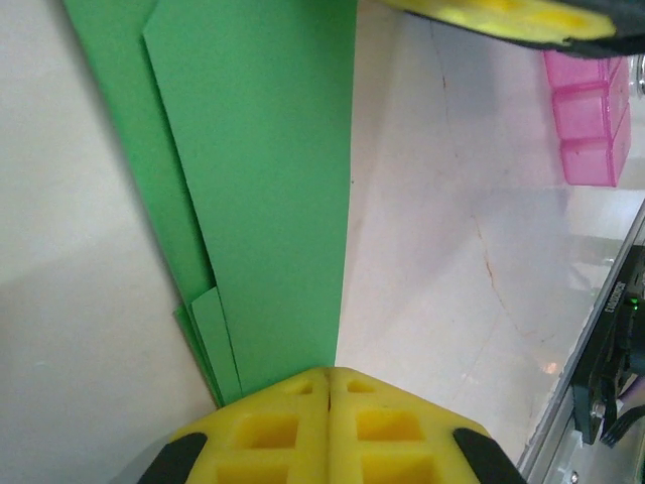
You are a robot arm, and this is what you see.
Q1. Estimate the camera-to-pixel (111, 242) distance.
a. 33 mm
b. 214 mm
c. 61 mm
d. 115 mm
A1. c.

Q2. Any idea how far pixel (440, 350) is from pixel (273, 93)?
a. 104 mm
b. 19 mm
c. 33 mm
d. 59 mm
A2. a.

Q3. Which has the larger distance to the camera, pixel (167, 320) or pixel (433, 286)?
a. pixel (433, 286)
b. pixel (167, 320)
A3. a.

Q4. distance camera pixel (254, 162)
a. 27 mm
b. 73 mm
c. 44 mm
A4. b.

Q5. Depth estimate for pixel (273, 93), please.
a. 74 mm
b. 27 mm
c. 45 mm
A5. a.

